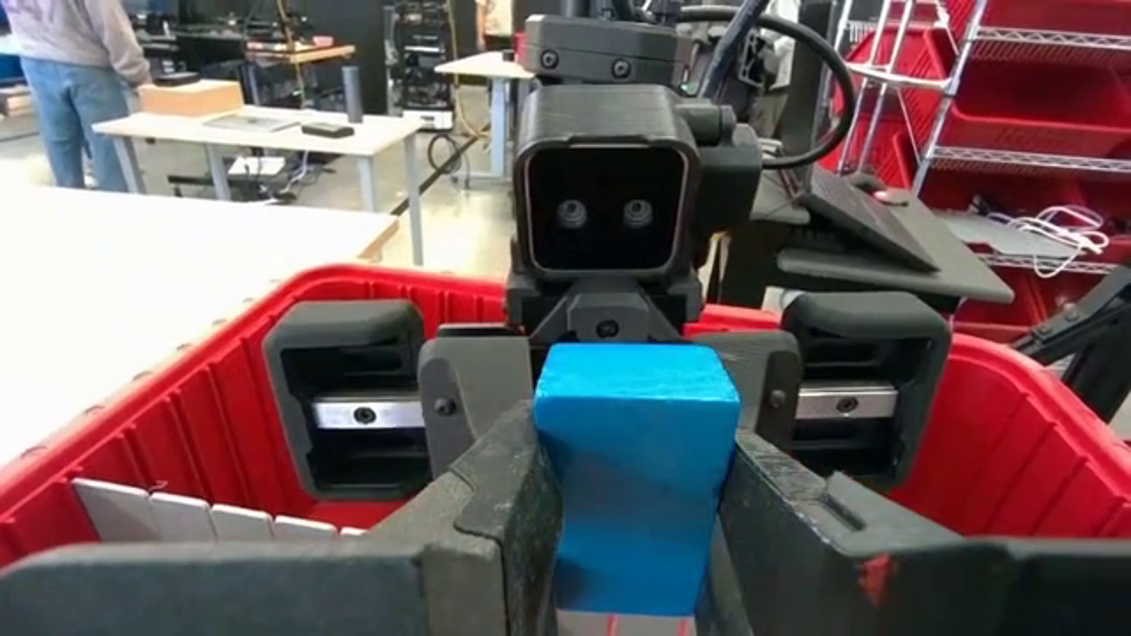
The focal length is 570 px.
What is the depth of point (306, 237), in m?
0.910
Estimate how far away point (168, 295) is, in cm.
71.9
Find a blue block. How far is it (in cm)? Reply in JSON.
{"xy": [633, 400], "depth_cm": 8.9}
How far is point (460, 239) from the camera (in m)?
3.223
